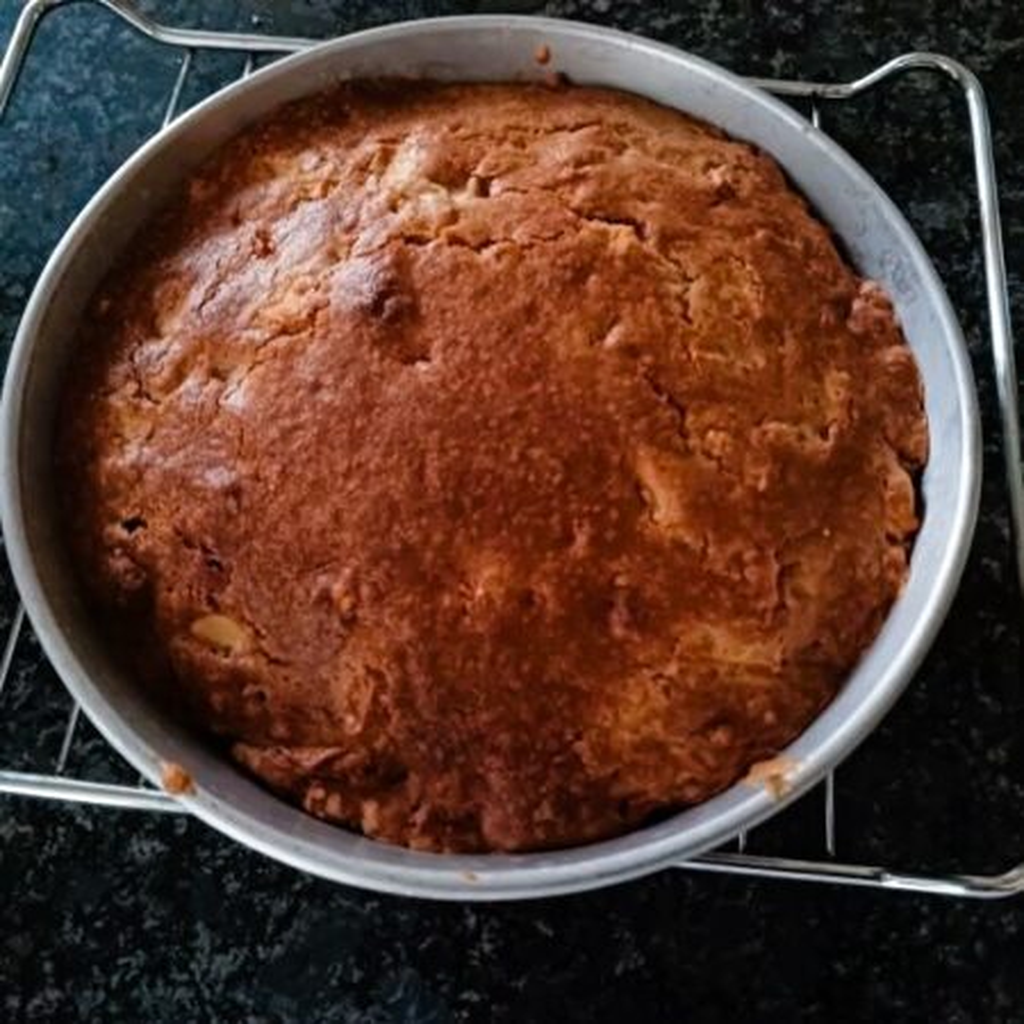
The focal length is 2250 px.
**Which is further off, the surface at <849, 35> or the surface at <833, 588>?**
The surface at <849, 35>.

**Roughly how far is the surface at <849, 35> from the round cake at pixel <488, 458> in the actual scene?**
26.7 cm.

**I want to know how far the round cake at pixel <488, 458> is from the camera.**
57.0 cm.

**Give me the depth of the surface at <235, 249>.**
61.7 cm.

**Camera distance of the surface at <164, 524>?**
59.2 cm.

